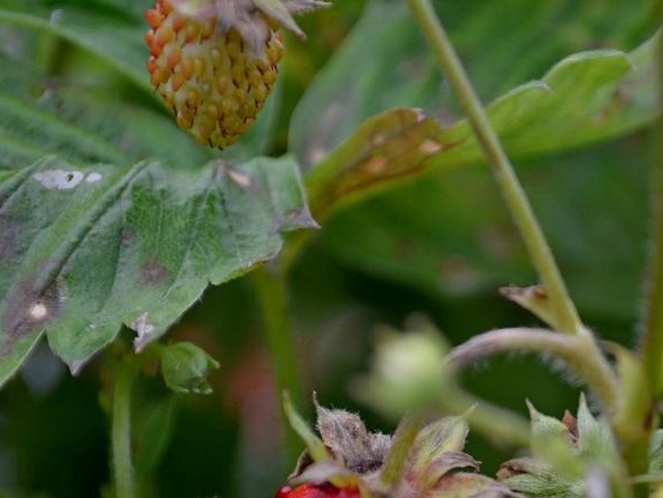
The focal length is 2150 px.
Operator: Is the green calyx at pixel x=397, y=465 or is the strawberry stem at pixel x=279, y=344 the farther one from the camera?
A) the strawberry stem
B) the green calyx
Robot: A
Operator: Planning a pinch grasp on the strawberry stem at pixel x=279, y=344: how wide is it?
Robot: 0.2 cm
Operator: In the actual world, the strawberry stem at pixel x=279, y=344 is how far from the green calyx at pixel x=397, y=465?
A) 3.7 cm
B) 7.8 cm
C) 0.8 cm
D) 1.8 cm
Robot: A
